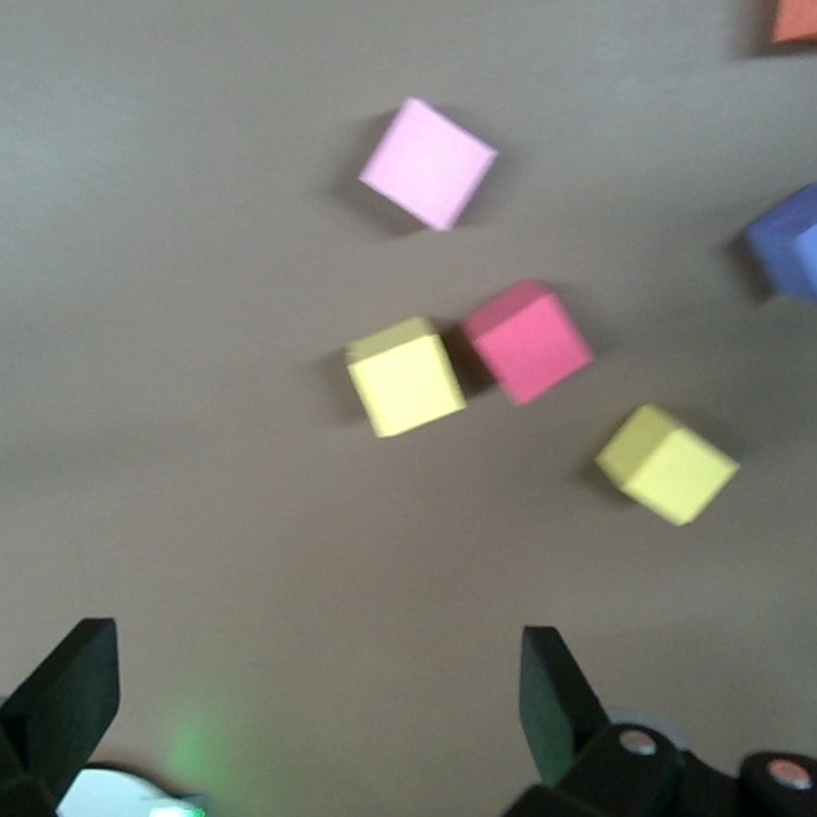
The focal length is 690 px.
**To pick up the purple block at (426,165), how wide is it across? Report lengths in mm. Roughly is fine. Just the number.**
67

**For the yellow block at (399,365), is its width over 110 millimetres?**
No.

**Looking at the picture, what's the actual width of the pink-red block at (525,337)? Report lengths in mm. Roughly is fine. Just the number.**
66

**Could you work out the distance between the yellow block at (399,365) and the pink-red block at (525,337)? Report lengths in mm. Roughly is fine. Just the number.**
90

